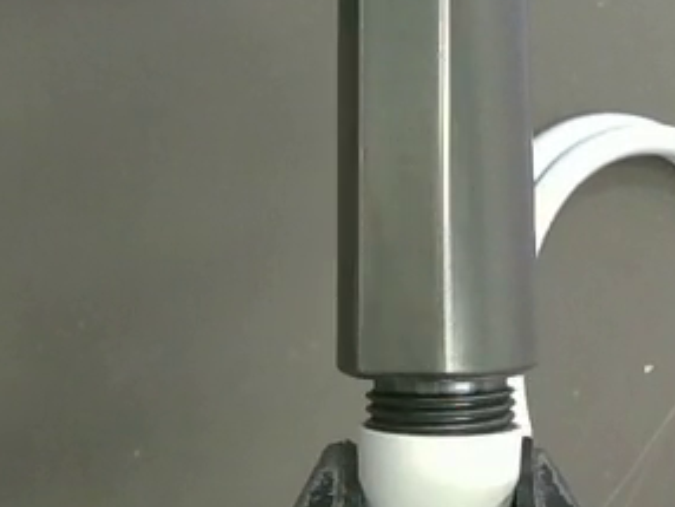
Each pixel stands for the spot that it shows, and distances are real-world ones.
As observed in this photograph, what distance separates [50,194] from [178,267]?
4.1 centimetres

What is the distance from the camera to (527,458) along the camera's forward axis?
127 mm

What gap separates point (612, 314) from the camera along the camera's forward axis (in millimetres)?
395

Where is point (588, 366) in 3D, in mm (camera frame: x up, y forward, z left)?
(-47, 378, -106)

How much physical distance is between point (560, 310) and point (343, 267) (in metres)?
0.27

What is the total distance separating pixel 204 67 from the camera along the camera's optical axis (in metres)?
0.31

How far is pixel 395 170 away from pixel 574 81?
1.069ft

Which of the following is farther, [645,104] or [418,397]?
[645,104]

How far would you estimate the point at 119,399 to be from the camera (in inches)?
10.50

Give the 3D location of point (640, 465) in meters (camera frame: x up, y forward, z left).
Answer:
(-0.091, 0.380, -0.131)

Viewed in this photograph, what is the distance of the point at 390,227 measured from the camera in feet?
0.39

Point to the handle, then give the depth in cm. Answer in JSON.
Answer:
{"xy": [433, 78], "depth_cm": 12.0}

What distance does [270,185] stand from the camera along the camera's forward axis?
0.32 meters

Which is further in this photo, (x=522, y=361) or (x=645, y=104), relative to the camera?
(x=645, y=104)

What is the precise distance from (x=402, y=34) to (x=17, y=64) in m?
0.19

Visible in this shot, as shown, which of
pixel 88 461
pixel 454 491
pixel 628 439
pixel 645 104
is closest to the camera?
pixel 454 491

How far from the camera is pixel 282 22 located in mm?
336

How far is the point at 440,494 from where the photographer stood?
11.8 centimetres
